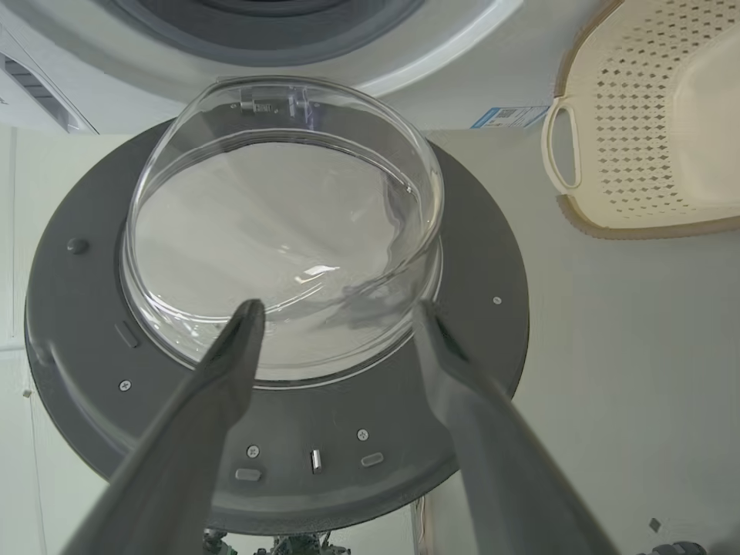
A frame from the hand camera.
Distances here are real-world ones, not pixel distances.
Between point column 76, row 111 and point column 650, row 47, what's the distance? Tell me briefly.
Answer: 0.608 m or so.
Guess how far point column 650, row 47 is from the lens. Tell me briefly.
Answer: Somewhere near 0.387 m.
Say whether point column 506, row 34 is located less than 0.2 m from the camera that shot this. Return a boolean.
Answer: false
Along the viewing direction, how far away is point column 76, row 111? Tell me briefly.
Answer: Estimated at 0.416 m.
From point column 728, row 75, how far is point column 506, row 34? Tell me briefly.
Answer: About 0.221 m, straight-line.
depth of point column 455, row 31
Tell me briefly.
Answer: Its depth is about 0.403 m.
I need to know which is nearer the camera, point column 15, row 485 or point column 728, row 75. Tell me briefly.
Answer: Should be point column 728, row 75.
